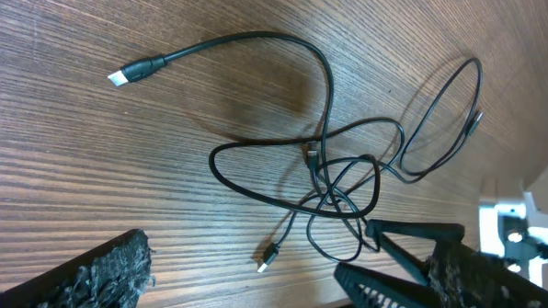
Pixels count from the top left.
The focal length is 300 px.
<question>Does the ray from the fingers go within 50 millimeters of the knot at (340, 184)?</question>
<answer>no</answer>
<question>How far is the knot at (340, 184) from where the picture was taken?</question>
<answer>roughly 304 millimeters</answer>
